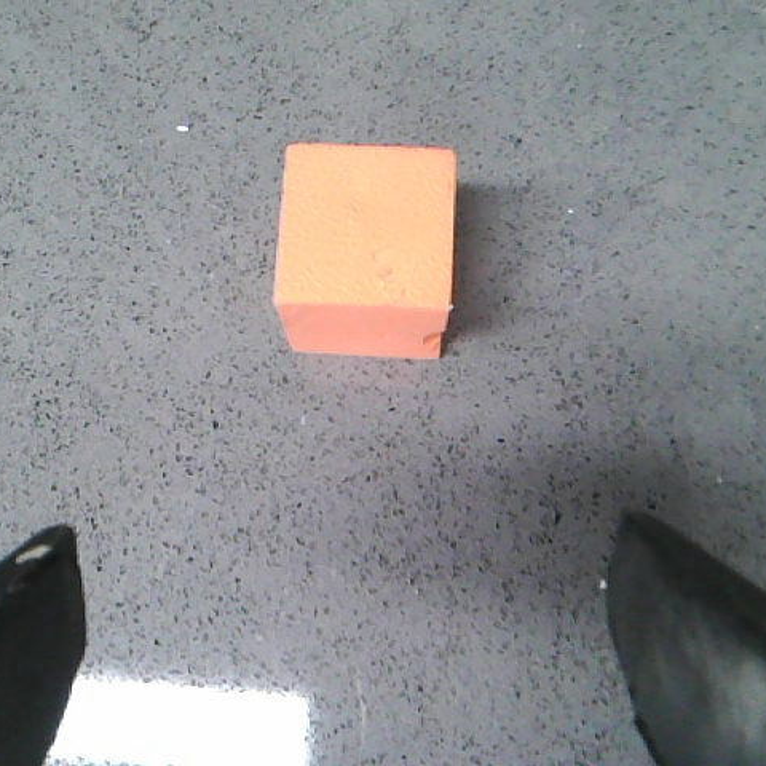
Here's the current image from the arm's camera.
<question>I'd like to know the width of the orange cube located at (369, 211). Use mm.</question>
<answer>59</answer>
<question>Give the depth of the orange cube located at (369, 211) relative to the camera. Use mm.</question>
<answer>270</answer>
